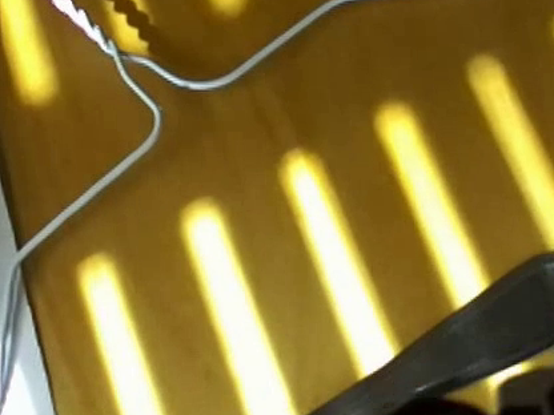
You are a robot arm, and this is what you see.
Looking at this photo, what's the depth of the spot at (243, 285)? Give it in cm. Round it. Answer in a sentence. The camera sees the spot at (243, 285) at a depth of 25 cm.
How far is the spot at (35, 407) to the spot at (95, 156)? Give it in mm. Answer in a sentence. Measured point to point, the spot at (35, 407) and the spot at (95, 156) are 66 mm apart.
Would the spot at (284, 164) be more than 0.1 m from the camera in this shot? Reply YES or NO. YES
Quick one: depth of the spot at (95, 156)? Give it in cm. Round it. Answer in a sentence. From where the picture was taken, the spot at (95, 156) is about 27 cm away.
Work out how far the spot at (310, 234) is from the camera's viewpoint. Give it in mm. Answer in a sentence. The spot at (310, 234) lies at roughly 256 mm from the camera.
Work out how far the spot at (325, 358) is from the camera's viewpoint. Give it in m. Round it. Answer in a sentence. The spot at (325, 358) lies at roughly 0.24 m from the camera.
